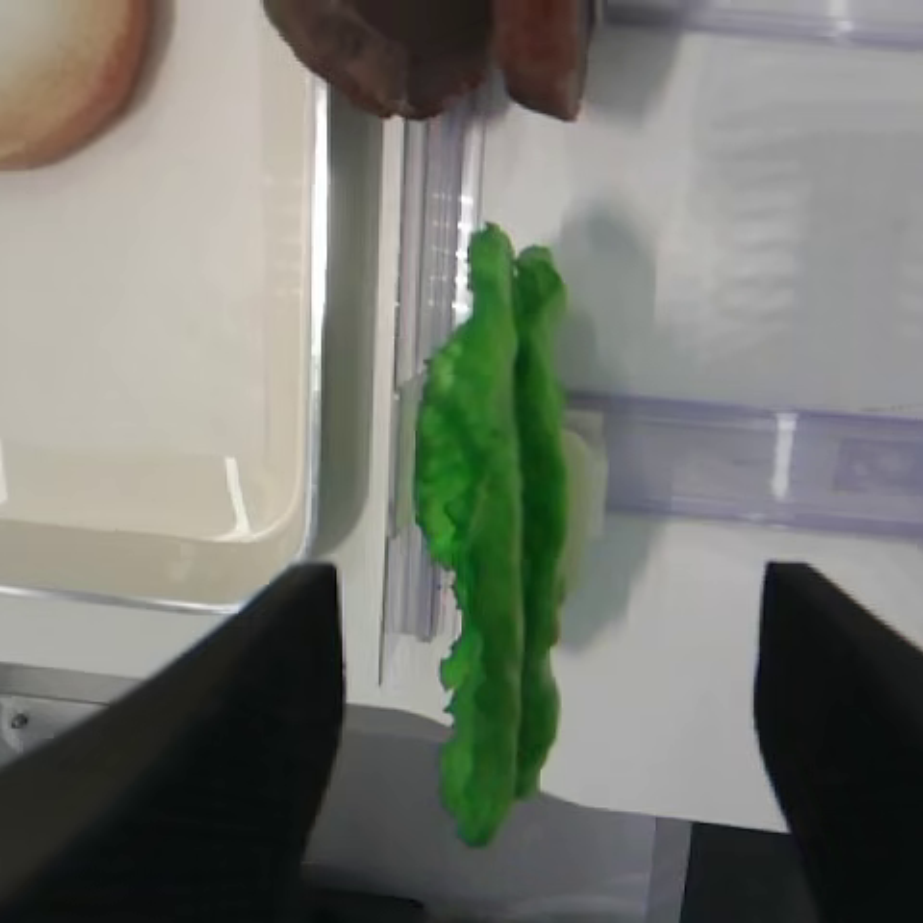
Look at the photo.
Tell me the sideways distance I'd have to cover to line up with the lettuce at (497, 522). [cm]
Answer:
Left 0.8 centimetres
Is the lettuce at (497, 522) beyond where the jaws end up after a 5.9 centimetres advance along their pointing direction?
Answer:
Nope
